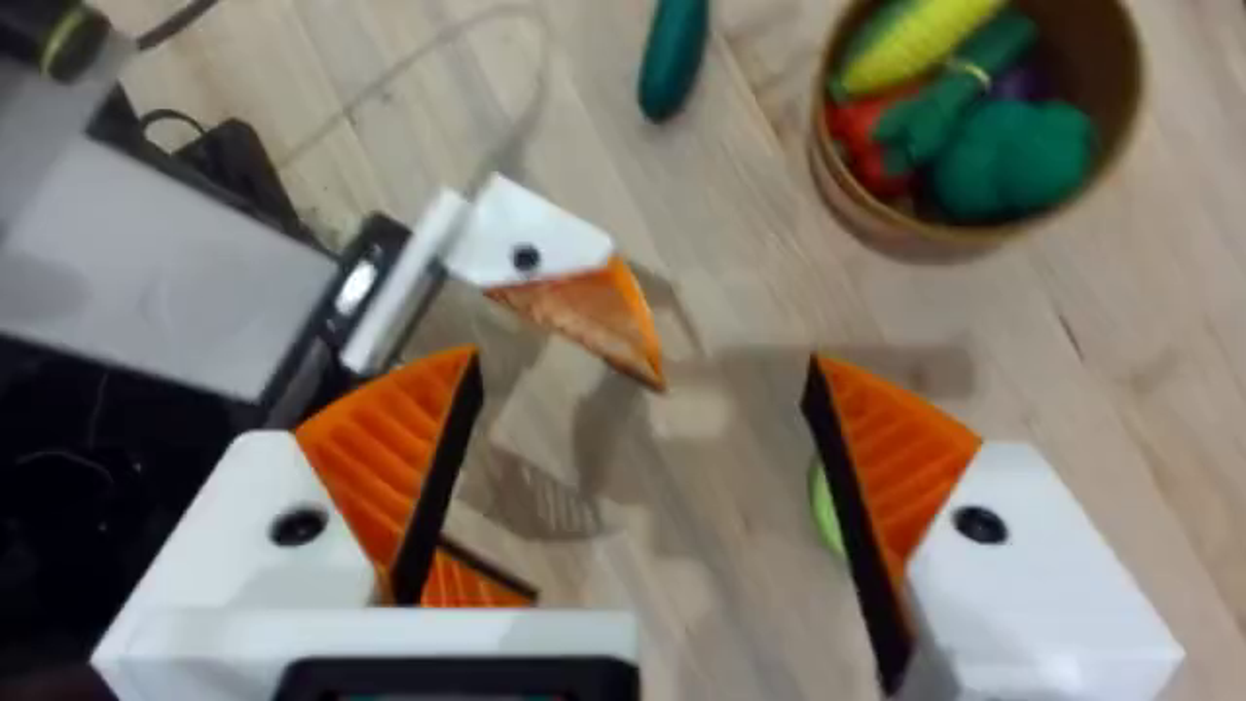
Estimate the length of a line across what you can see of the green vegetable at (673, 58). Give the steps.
True size ≈ 3.2 cm
Edges: (644, 52), (699, 65)
Apparent size = √((699 - 644)² + (65 - 52)²) = 57 px
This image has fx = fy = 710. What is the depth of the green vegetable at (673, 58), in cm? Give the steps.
Distance = focal length × true size / apparent size = 710 × 3.2 / 57 = 39.9 cm
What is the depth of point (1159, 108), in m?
0.392
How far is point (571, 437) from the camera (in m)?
0.441
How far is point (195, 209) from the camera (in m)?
0.205
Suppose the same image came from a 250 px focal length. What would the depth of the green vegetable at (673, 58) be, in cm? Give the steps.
Distance = focal length × true size / apparent size = 250 × 3.2 / 57 = 14.0 cm
